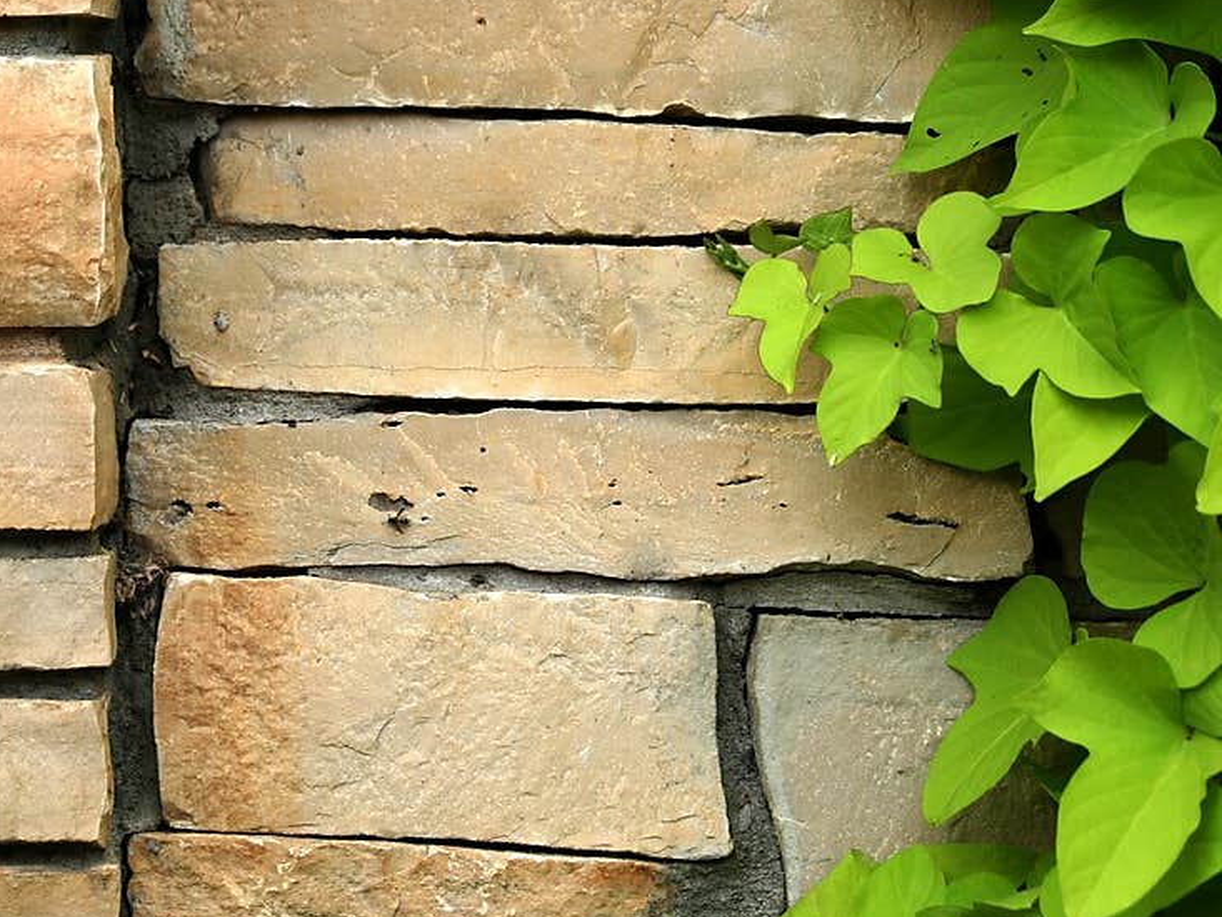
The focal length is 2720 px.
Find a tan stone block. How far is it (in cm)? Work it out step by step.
Position in the image: (560, 494)
Edge pixels: (129, 481), (1026, 522)
Size in pixels = sqrt((1026 - 129)^2 + (522 - 481)^2) = 898 px
Real size: about 41.1 cm
Depth = focal length * real size / size in pixels = 2720 * 41.1 / 898 = 124.5 cm
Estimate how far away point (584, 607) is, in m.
1.240
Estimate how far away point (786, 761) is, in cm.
124.4
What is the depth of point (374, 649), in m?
1.239
